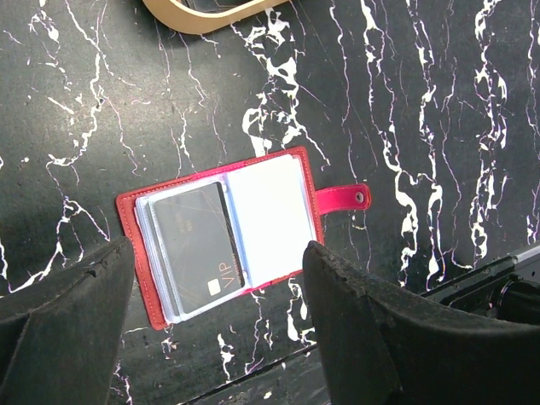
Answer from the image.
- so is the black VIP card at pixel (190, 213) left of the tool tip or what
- Yes.
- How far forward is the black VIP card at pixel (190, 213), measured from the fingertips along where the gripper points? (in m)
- 0.081 meters.
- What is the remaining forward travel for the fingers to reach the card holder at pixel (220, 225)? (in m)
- 0.082 meters.
